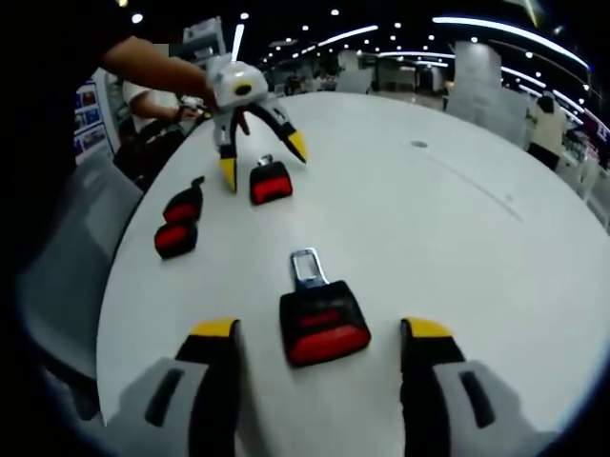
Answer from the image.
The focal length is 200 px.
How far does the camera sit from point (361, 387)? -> The depth at point (361, 387) is 3.6 in.
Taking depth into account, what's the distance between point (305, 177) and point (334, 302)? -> Going straight from point (305, 177) to point (334, 302) covers 8.1 in.
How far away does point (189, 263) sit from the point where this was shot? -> Along the camera's viewing axis, point (189, 263) is 7.2 in out.
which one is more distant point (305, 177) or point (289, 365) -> For point (305, 177) versus point (289, 365), the deeper object is point (305, 177).
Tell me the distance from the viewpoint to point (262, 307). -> The camera sees point (262, 307) at a depth of 5.6 in.
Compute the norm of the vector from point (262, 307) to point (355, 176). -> A straight line from point (262, 307) to point (355, 176) would be 8.0 in long.
